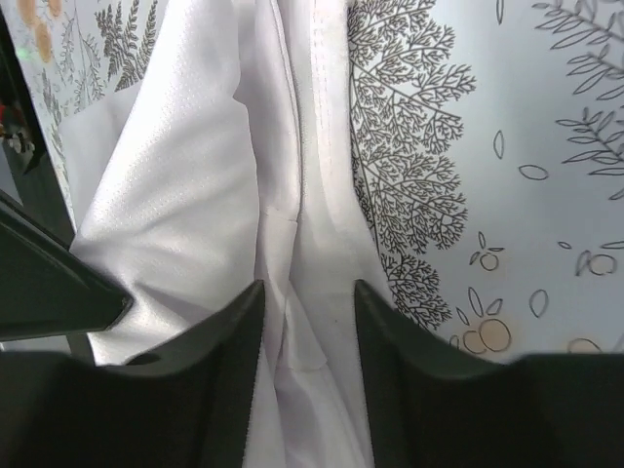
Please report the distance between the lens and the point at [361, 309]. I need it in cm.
12.2 cm

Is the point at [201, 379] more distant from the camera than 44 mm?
Yep

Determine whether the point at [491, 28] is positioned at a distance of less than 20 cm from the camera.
Yep

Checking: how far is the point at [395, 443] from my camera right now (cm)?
7.1 cm

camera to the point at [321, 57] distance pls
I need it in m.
0.137 m

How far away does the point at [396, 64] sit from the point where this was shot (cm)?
12.5 cm

